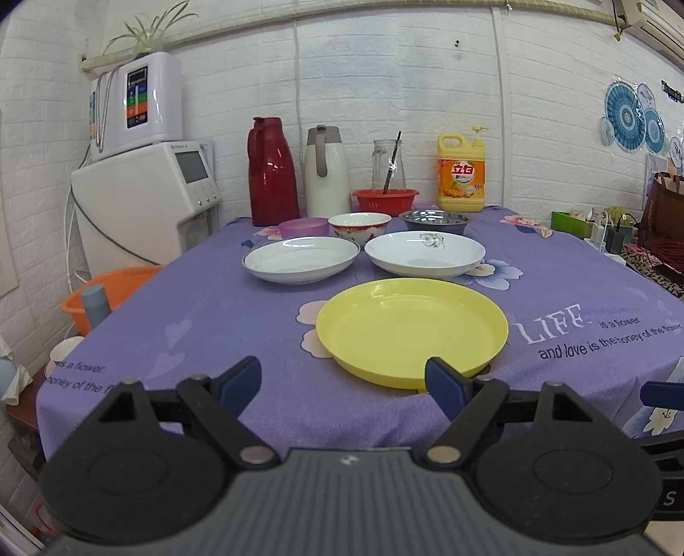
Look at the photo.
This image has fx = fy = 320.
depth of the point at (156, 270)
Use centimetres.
around 77.7 centimetres
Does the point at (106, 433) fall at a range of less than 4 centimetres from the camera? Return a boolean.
false
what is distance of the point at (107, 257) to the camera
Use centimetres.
around 77.2 centimetres
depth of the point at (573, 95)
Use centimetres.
around 83.1 centimetres
